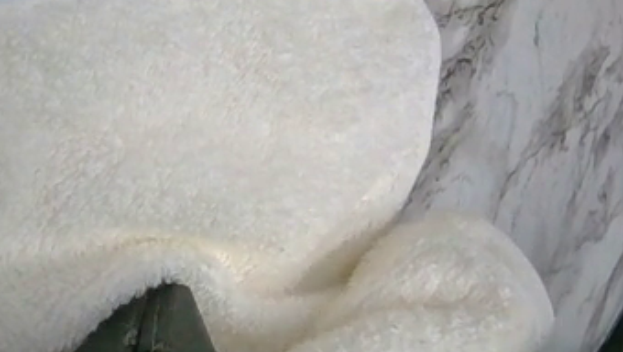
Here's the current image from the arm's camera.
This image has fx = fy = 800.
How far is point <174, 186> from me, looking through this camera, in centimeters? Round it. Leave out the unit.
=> 14
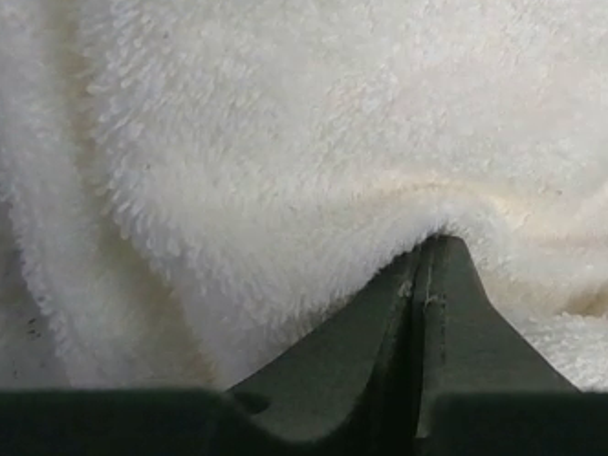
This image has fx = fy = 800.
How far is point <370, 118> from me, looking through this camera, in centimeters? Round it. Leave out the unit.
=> 13
